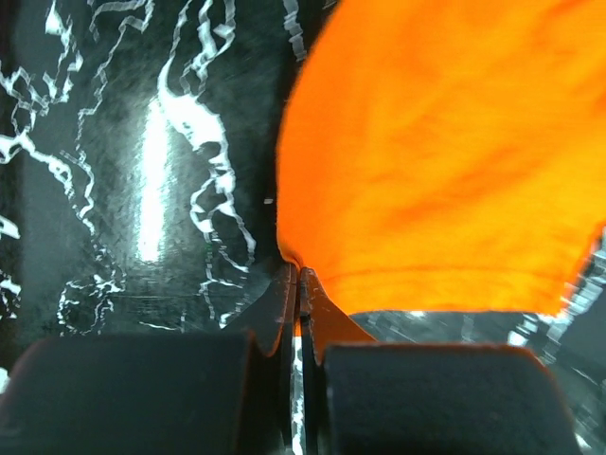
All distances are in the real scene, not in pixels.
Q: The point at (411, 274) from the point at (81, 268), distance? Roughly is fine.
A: Approximately 148 millimetres
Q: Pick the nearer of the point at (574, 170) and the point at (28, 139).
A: The point at (28, 139)
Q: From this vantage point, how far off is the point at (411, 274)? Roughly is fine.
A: Approximately 177 millimetres
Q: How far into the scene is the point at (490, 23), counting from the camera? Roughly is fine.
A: Approximately 144 millimetres
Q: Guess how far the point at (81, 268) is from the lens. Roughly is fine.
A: Approximately 156 millimetres
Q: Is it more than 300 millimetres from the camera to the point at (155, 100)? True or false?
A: False
